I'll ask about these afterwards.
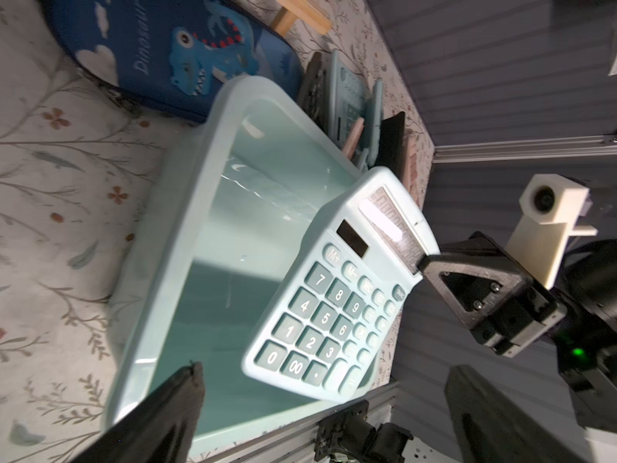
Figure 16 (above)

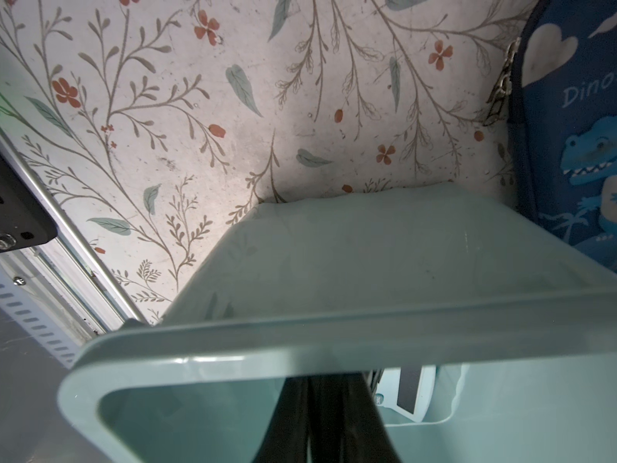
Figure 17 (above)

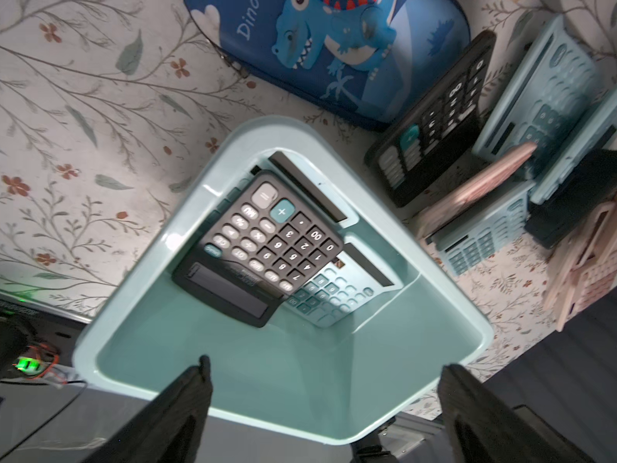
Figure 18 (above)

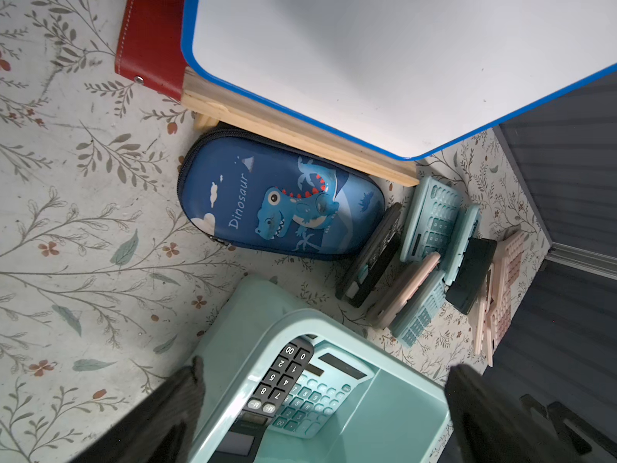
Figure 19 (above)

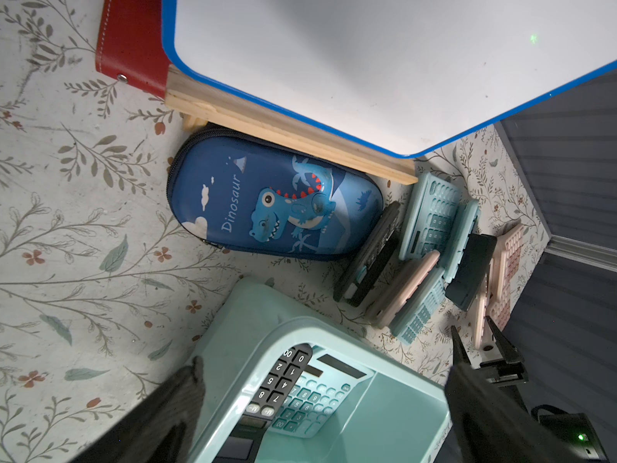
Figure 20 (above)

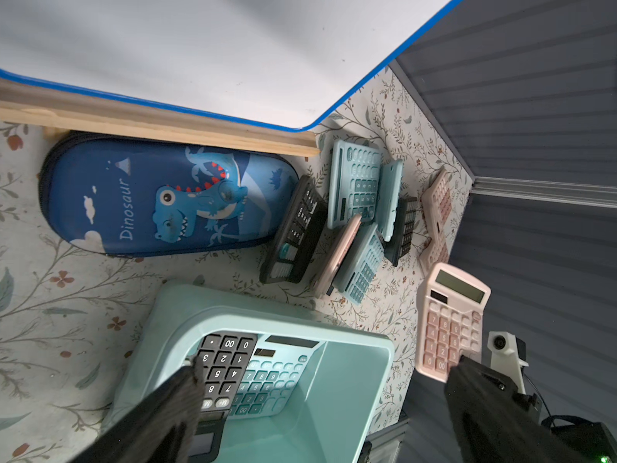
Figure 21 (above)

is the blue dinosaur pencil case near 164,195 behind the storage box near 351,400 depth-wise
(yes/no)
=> No.
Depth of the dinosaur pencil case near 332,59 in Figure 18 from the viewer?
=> It's 20.4 cm away.
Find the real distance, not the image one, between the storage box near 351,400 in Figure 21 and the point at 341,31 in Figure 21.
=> Close to 39.0 cm.
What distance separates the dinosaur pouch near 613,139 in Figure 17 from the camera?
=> Estimated at 13.4 cm.
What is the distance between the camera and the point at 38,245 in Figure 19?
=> Roughly 22.0 cm from the viewpoint.
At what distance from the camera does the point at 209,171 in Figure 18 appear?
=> Somewhere near 12.5 cm.
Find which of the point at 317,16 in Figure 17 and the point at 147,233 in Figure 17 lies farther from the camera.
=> The point at 147,233 in Figure 17, I'd say.
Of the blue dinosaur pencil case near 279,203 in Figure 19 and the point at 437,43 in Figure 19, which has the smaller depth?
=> It's the point at 437,43 in Figure 19.
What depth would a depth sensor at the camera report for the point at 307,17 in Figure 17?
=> About 15.0 cm.
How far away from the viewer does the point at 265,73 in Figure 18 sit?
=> 21.0 cm or so.
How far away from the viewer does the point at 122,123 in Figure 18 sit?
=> Estimated at 23.8 cm.
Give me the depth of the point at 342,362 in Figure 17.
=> Somewhere near 6.8 cm.
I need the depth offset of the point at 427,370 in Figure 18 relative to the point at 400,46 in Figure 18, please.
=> by 6.5 cm
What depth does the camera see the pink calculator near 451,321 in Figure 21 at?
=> Roughly 35.2 cm from the viewpoint.
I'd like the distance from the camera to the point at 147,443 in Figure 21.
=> I'd estimate 7.1 cm.
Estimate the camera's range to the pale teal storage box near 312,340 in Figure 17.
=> About 6.8 cm from the camera.
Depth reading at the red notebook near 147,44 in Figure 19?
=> About 20.5 cm.
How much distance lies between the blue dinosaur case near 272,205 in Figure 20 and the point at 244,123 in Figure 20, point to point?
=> About 8.6 cm apart.
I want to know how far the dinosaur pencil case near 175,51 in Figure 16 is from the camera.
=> 22.1 cm or so.
